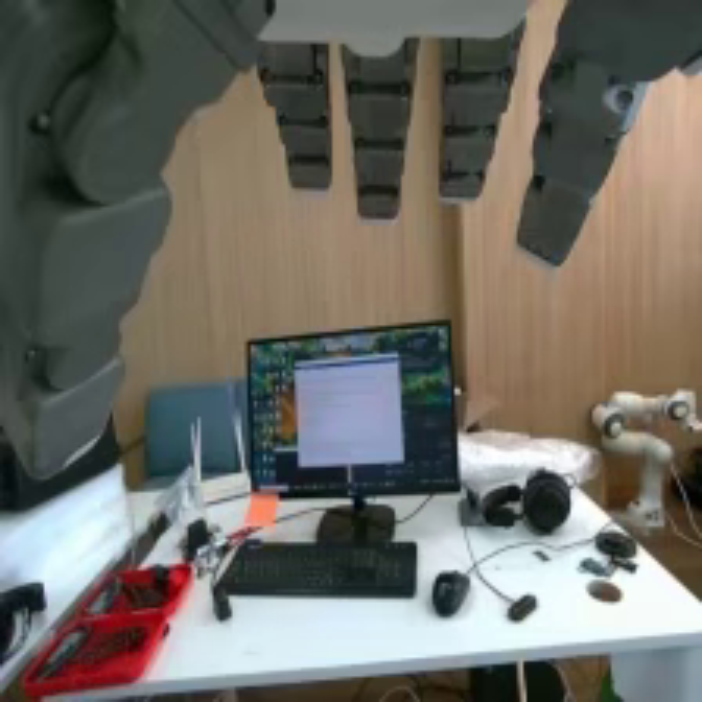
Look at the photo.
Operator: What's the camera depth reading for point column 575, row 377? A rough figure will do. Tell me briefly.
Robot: The distance between the lens and point column 575, row 377 is 264 centimeters.
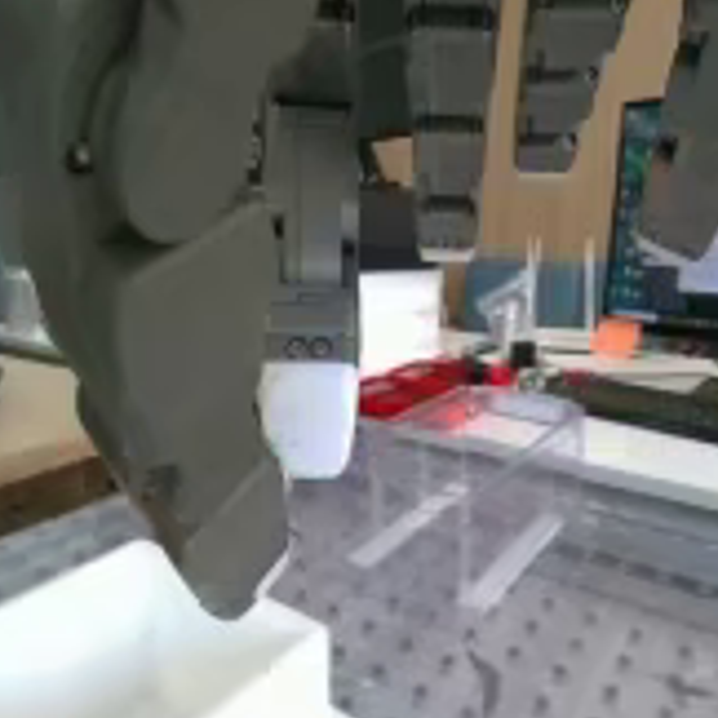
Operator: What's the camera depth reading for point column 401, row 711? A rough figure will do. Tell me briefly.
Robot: The distance between the lens and point column 401, row 711 is 27 centimeters.
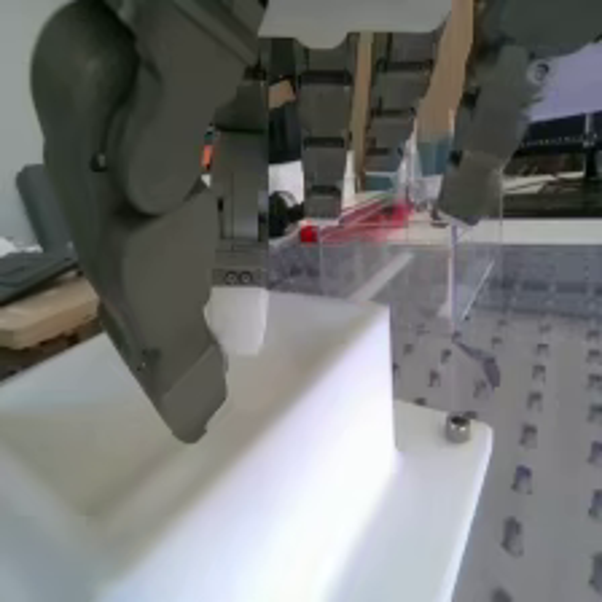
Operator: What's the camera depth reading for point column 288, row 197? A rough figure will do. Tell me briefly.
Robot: The distance between the lens and point column 288, row 197 is 118 centimeters.
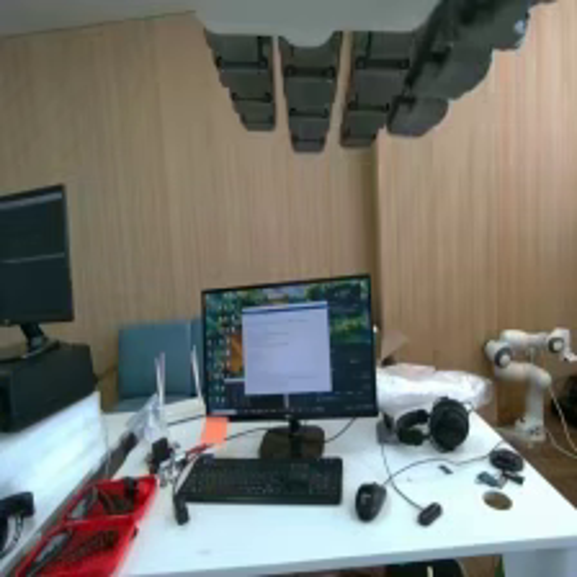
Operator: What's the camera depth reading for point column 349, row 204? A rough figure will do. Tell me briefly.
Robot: The distance between the lens and point column 349, row 204 is 281 centimeters.
